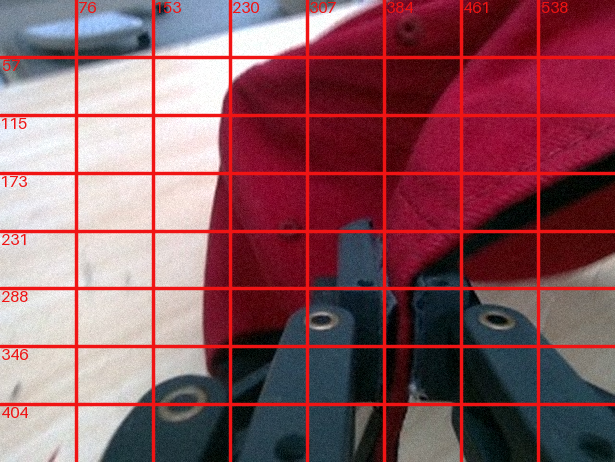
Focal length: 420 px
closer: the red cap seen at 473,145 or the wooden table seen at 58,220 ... The red cap.
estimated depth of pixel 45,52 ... 168.3 centimeters.
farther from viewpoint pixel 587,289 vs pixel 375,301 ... Pixel 587,289.
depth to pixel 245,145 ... 16.9 centimeters.
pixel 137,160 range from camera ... 34.9 centimeters.
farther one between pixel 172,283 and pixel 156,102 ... Pixel 156,102.
